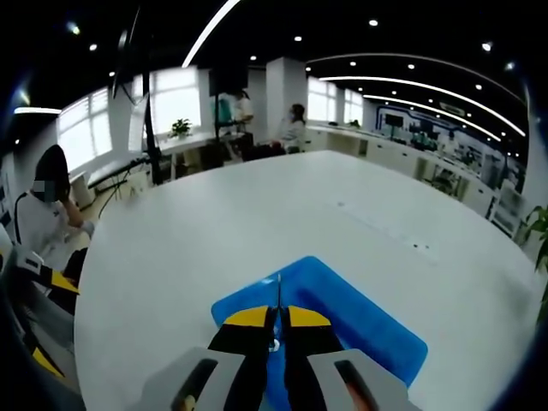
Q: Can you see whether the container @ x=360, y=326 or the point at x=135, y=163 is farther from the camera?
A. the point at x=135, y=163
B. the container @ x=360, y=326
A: A
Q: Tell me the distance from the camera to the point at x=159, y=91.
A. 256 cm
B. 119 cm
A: A
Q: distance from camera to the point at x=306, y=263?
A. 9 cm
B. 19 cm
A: B
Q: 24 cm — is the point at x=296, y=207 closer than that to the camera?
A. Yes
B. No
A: B
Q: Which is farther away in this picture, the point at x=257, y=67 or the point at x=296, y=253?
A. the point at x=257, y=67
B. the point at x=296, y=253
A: A
